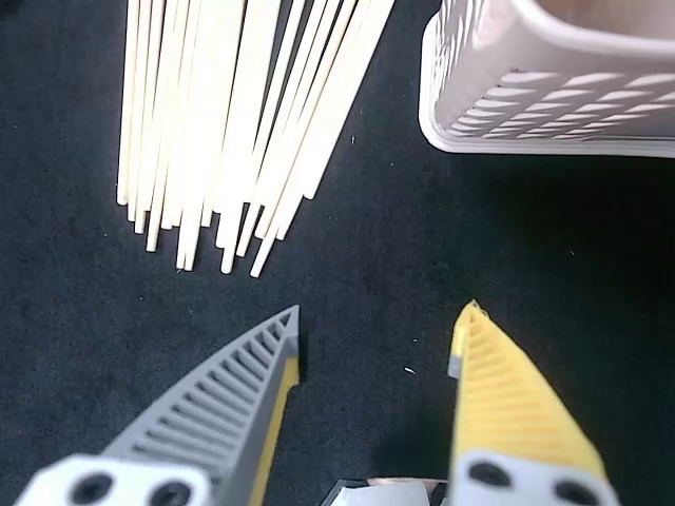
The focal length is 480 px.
From pixel (299, 166), how far is pixel (117, 176) in m? Return JSON. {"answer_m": 0.101}
In the actual world, pixel (488, 225) is how far from pixel (331, 241) in m? Return JSON. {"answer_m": 0.084}
How far does pixel (497, 141) lie from the point of view of this shot in m? Return JSON. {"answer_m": 0.243}
